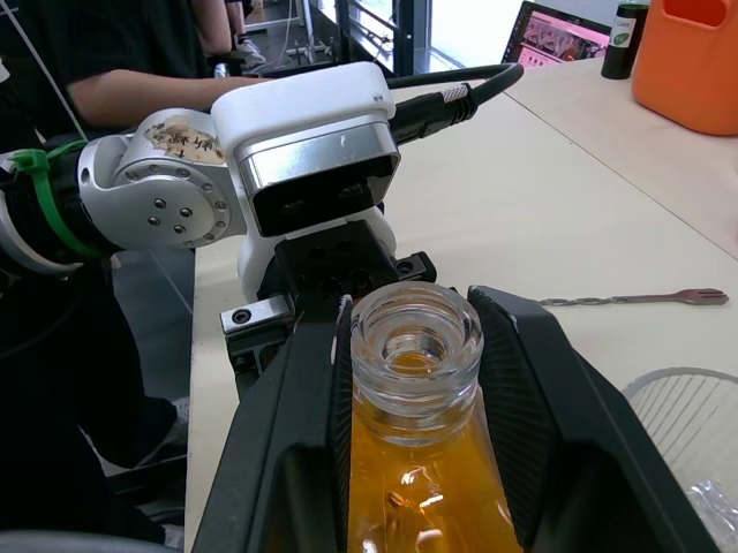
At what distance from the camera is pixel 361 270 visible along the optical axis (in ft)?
0.48

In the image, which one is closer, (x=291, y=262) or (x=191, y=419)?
(x=291, y=262)

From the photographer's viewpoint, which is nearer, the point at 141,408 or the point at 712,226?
the point at 712,226

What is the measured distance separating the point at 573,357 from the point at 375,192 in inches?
3.48

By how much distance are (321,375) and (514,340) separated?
0.03 meters

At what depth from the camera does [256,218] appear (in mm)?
126

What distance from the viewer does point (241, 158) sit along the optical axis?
11.3 centimetres

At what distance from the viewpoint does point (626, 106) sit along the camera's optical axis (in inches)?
21.64

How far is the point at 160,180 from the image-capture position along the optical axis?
0.20 meters

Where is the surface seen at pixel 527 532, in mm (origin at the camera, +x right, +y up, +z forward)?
(24, -40, 68)

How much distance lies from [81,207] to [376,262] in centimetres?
15.1

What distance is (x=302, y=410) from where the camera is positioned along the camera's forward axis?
0.06 metres

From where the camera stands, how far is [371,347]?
0.09 metres

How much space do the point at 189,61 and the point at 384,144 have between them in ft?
3.06

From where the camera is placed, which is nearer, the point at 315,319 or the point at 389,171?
the point at 315,319

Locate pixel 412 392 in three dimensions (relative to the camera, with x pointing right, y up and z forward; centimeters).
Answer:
(0.8, -2.3, 8.5)

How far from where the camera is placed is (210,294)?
1.072 ft
